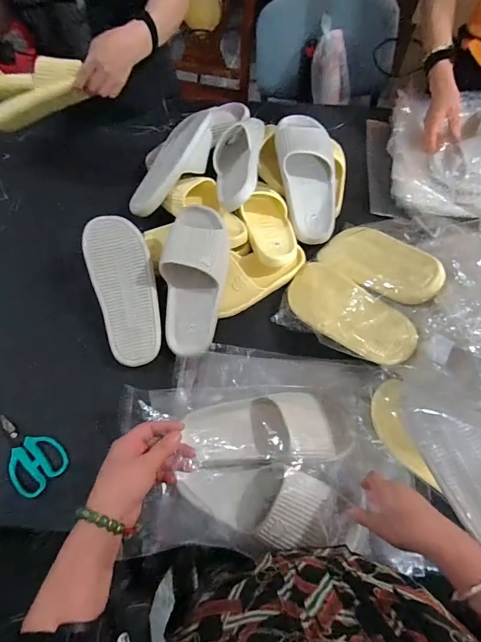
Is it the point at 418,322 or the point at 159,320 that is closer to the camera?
the point at 418,322

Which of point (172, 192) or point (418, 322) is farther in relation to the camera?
point (172, 192)

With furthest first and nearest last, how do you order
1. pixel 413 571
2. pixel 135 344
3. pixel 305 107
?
1. pixel 305 107
2. pixel 135 344
3. pixel 413 571

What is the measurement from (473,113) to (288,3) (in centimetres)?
83.5

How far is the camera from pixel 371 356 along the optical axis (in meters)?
0.554

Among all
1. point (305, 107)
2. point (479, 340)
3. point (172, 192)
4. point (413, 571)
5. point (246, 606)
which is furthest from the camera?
point (305, 107)

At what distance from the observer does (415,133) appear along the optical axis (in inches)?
31.32

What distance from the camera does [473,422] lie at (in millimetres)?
464

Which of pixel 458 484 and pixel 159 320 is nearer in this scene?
pixel 458 484

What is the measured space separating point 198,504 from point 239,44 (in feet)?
5.249

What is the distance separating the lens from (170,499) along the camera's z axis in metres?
0.560

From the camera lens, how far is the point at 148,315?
659 millimetres

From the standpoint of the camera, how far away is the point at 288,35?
50.91 inches

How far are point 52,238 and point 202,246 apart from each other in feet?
1.500

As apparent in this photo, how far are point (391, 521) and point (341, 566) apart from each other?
5.11 inches

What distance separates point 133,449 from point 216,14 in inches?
62.75

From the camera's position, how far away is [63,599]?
31.6cm

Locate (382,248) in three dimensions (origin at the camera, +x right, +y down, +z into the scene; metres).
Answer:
(0.242, -0.124, 0.621)

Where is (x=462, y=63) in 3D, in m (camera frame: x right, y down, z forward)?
(0.512, -0.593, 0.843)

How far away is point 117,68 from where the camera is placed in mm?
712

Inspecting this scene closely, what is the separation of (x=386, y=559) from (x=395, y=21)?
152.8 centimetres

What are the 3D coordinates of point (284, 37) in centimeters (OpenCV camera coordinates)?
(15.8, -100.9, 129.9)

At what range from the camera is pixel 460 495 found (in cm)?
45.2
